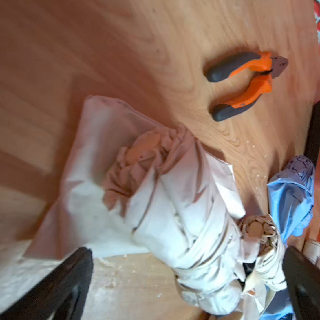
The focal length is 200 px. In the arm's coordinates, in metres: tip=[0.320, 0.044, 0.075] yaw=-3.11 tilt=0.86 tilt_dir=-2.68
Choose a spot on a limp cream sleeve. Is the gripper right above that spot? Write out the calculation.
Limp cream sleeve: pixel (74, 189)
Going straight down, the gripper lands at: (167, 243)
Offset right in the picture ≈ -0.033 m
Offset up in the picture ≈ 0.029 m
Picture right, in the arm's axes = (cos(yaw), sin(yaw)) = (cos(-3.11), sin(-3.11)) = (-1.000, -0.032)
Picture up, in the arm's axes = (-sin(yaw), cos(yaw)) = (0.032, -1.000)
Move = offset right × picture right + offset up × picture up = -0.033 × (-1.000, -0.032) + 0.029 × (0.032, -1.000) = (0.034, -0.028) m
Goal = tip + move = (0.320, 0.044) + (0.034, -0.028) = (0.354, 0.016) m
Distance to move = √(0.034² + (-0.028)²) = 0.044 m
Lined up (within 0.02 m)? 0.044 ≥ 0.02, so no
